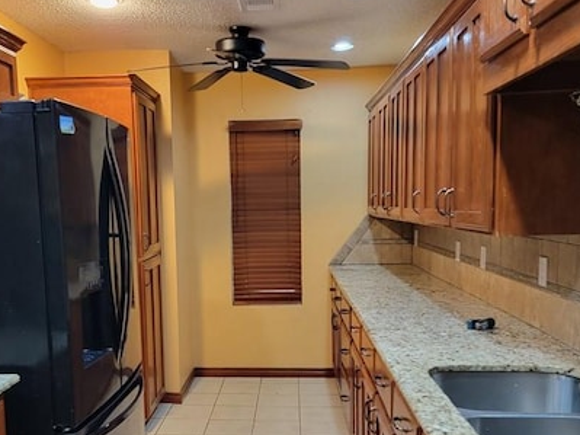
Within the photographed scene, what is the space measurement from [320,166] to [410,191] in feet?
5.59

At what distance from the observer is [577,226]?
193cm

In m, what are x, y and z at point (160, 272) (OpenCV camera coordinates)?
(-0.95, 0.40, 4.05)

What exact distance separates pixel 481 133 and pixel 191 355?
3.27 meters

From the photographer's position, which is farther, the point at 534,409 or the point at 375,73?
the point at 375,73

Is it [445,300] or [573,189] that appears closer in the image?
[573,189]

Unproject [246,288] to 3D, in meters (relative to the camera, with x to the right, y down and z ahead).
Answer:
(-0.38, 0.62, 4.82)

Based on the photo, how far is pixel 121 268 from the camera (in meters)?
2.28

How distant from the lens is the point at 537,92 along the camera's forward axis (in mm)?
1893

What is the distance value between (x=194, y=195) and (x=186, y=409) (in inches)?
68.9

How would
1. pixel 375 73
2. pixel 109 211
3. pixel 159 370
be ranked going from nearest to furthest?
1. pixel 109 211
2. pixel 159 370
3. pixel 375 73

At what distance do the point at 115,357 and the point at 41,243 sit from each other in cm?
60

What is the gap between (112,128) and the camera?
2292 mm

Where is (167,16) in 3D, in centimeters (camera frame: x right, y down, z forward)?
(-69, -112, 324)

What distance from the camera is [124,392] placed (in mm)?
2233

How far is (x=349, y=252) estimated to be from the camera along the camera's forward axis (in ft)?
15.6

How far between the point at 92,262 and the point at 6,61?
3.50ft

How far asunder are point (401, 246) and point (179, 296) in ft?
6.17

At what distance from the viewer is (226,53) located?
349cm

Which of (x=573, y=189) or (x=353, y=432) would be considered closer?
(x=573, y=189)

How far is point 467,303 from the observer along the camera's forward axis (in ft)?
9.77

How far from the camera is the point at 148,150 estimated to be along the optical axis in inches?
151

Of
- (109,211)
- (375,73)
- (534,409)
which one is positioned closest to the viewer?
(534,409)
